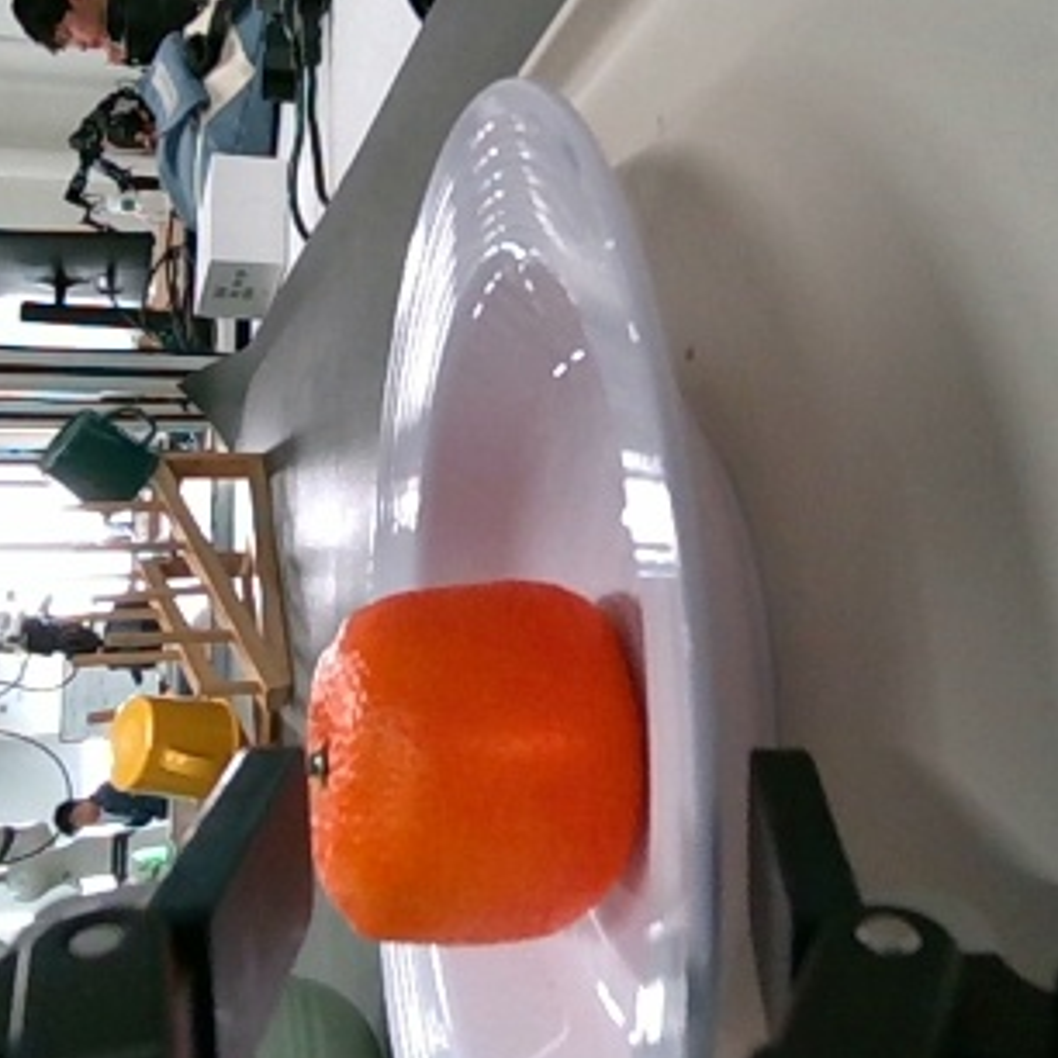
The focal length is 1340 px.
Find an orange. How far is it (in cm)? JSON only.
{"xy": [478, 762], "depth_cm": 22.8}
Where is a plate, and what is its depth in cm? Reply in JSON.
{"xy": [544, 326], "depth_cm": 27.8}
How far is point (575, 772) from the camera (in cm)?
23.2
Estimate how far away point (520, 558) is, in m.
0.311
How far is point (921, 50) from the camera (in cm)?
17.1
